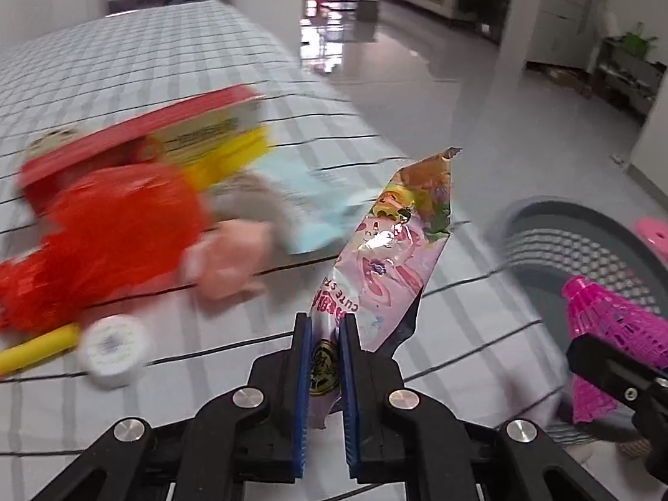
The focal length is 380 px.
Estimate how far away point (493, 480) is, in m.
0.060
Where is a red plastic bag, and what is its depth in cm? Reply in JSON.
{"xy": [125, 223], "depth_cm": 18.2}
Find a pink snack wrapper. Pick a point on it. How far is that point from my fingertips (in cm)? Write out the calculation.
Where the fingertips would meet: pixel (324, 328), depth ≈ 13.1 cm
Pink snack wrapper: pixel (388, 259), depth ≈ 14.5 cm
Ahead = object depth - fingertip depth = 14.5 - 13.1 = 1.4 cm
Right of the fingertips ≈ 2.5 cm
Down from the fingertips ≈ -2.3 cm
Distance = √(ahead² + right² + down²) = √(1.4² + 2.5² + (-2.3)²) = 3.7 cm
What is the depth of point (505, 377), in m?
0.193
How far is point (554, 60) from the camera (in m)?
3.068
